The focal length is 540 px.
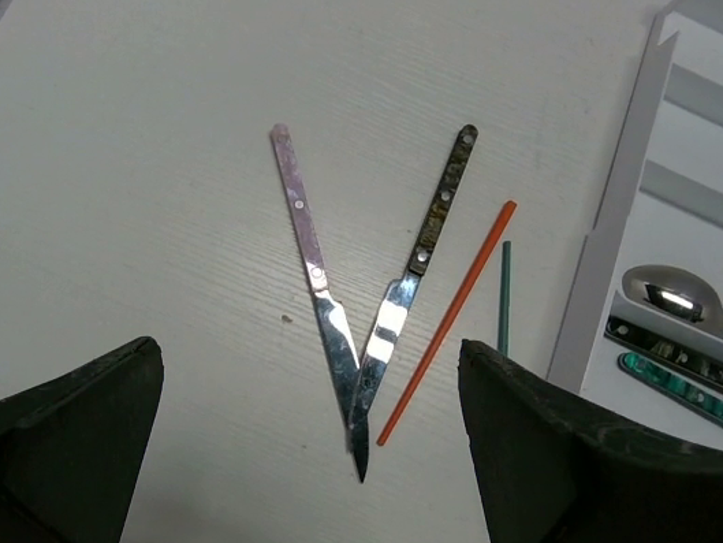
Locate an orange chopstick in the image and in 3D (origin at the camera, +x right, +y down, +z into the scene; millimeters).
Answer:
(447, 324), at (56, 35, 358)

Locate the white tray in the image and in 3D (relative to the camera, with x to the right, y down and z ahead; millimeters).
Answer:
(647, 163), at (198, -75, 386)

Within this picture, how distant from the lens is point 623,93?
42.4 centimetres

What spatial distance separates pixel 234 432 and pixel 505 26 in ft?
1.152

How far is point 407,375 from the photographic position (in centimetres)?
34.7

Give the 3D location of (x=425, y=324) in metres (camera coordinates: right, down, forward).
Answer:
(0.042, 0.035, 0.356)

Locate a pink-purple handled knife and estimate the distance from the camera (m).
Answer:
[302,218], 0.350 m

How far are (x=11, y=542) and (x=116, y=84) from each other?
0.338 m

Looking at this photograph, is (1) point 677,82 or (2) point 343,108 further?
(1) point 677,82

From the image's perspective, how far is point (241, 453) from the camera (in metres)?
0.318

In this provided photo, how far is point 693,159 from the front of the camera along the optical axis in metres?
0.419

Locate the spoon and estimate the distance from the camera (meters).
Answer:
[673, 293], 0.383 meters

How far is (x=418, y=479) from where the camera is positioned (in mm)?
335

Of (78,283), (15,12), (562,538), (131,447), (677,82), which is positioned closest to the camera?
(562,538)

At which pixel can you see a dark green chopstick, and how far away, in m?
(505,293), 0.370 m

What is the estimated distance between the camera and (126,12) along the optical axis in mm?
361

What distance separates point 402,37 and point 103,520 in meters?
0.374

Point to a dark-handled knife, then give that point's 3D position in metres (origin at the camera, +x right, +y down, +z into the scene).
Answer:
(442,203), at (0.054, -0.046, 0.370)

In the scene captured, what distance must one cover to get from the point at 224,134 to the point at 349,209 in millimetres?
97

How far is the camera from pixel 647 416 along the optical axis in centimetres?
37.2

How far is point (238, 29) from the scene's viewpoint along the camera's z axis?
37.4cm

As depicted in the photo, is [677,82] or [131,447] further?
[677,82]

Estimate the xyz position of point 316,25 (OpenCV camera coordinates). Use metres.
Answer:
(-0.033, -0.175, 0.386)
